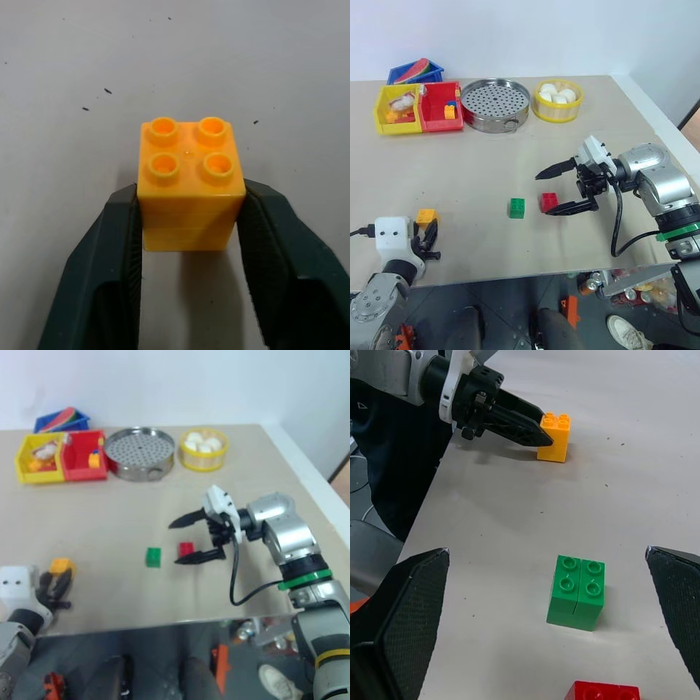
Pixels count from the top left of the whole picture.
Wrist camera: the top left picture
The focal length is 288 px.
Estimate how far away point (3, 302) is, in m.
0.10
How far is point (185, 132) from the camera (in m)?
0.10
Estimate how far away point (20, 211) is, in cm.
11.7
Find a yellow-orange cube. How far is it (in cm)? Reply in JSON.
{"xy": [191, 183], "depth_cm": 8.5}
